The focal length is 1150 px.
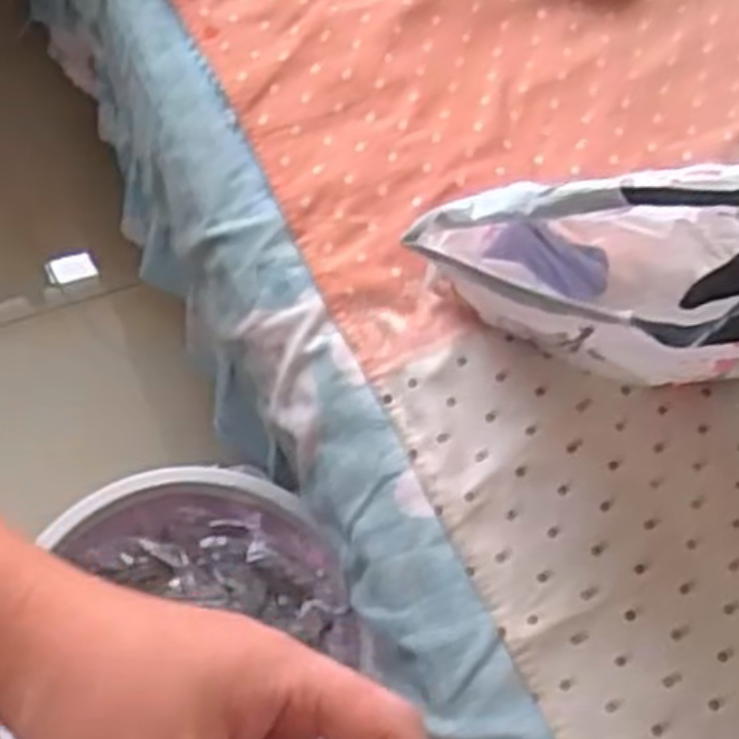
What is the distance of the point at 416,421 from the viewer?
2.181 feet

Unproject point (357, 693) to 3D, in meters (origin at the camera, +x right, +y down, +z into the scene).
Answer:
(-0.004, 0.098, 0.352)

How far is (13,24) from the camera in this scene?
1.23 meters

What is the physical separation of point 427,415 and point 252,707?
334mm

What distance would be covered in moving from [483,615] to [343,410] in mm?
145

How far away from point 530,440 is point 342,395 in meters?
0.11

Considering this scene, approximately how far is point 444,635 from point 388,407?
13.2cm

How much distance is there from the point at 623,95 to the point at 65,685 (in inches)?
24.03

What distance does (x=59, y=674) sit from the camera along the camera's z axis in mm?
328

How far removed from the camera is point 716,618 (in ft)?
1.99

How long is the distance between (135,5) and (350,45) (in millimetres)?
179

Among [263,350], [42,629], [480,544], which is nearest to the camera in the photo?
[42,629]

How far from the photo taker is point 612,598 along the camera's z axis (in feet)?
2.02

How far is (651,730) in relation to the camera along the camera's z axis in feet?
1.92

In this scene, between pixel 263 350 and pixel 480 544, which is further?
pixel 263 350

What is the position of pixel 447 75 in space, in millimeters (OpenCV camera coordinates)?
(52, -199, 781)

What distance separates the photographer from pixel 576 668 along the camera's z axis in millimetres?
603

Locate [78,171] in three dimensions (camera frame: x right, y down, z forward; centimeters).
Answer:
(-36.1, -24.5, 140.4)

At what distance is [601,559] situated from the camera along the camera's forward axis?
626mm

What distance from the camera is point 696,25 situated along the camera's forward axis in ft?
2.72

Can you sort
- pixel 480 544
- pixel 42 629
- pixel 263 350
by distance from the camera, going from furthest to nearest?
pixel 263 350, pixel 480 544, pixel 42 629

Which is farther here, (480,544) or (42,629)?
(480,544)
